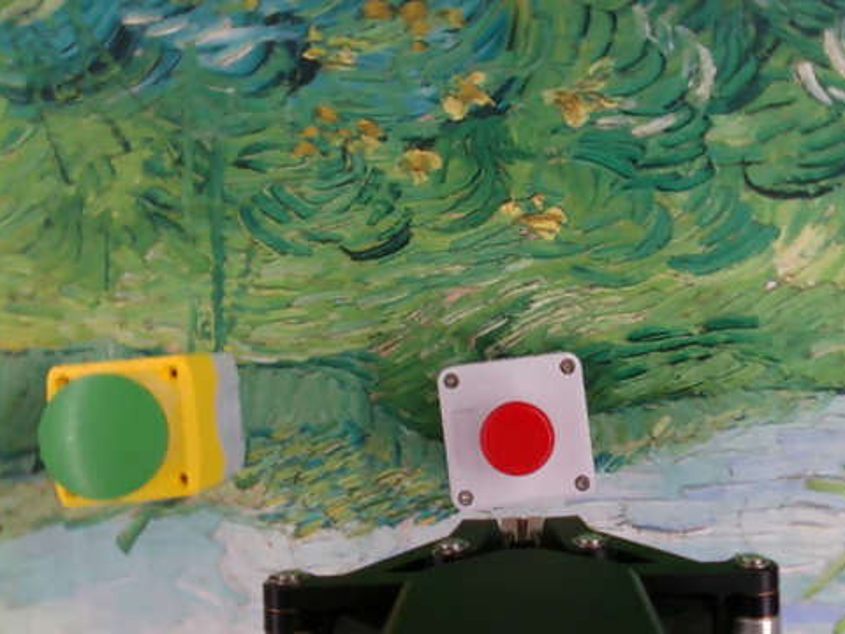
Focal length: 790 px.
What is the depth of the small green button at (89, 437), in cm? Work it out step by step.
Actual size ≈ 5.9 cm
Opposite edges: (39, 437), (168, 437)
Apparent size = 168 − 39 = 129 px
Depth = focal length × actual size ÷ apparent size = 790 × 5.9 ÷ 129 = 36.1 cm
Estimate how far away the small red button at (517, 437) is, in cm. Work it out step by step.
Actual size ≈ 3.4 cm
Opposite edges: (517, 402), (517, 474)
Apparent size = 474 − 402 = 72 px
Depth = focal length × actual size ÷ apparent size = 790 × 3.4 ÷ 72 = 37.3 cm
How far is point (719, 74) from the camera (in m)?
0.463
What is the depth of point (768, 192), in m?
0.463
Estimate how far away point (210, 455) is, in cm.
41.2
